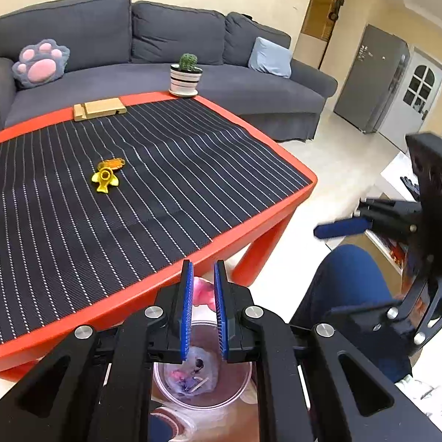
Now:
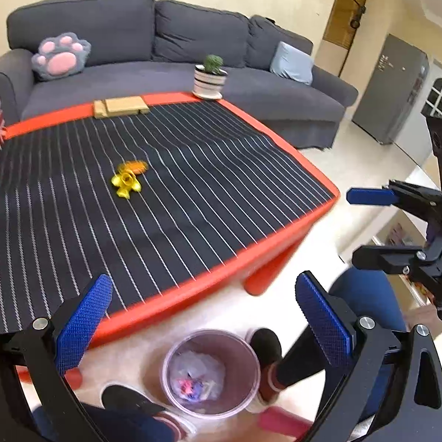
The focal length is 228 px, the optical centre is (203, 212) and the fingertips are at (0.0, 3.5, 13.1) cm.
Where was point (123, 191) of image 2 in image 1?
[102, 186]
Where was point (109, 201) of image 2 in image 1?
[90, 198]
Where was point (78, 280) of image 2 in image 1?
[63, 274]
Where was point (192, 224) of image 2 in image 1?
[169, 215]
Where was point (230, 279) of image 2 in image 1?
[210, 263]
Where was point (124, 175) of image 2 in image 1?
[103, 172]
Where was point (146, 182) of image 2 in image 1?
[124, 178]
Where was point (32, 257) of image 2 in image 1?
[19, 256]
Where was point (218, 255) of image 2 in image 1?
[194, 241]
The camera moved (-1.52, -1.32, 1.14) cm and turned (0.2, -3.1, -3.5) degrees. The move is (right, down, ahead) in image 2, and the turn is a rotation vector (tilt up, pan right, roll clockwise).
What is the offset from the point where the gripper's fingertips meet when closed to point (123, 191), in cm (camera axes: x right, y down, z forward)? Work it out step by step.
In image 1: (102, 186)
Lens distortion: small
Corrected for the turn = (102, 186) rotated by (-0.2, 3.1, 3.5) degrees = (118, 182)
Parallax in y = 182 - 191 = -9 px, too small to triangulate
Estimated depth ≈ 30.0 cm
Right of the camera ≈ -11.0 cm
Down from the camera ≈ -3.0 cm
Offset = (right, down, depth) - fingertips = (-11.0, -3.0, 30.0) - (0.0, 3.5, 13.1) = (-11.0, -6.5, 16.9) cm
Between the fingers? no
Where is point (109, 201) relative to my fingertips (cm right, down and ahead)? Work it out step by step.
In image 1: (90, 198)
Lens distortion: too large to triangulate
Estimated depth ≈ 29.2 cm
Right of the camera ≈ -12.8 cm
Down from the camera ≈ -1.5 cm
Offset = (right, down, depth) - fingertips = (-12.8, -1.5, 29.2) - (0.0, 3.5, 13.1) = (-12.8, -5.0, 16.1) cm
Between the fingers? no
